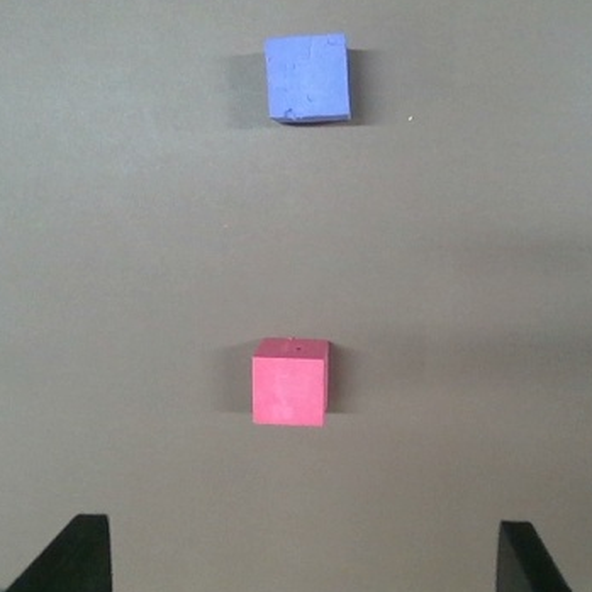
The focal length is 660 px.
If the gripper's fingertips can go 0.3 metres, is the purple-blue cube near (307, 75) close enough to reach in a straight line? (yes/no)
No.

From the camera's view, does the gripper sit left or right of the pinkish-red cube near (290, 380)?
right

